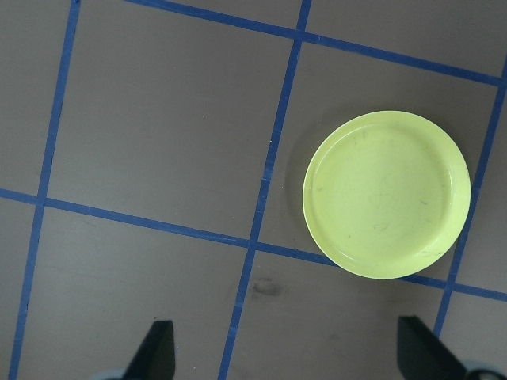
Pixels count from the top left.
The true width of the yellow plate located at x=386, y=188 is 185 millimetres.
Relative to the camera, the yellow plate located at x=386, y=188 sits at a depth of 412 millimetres.
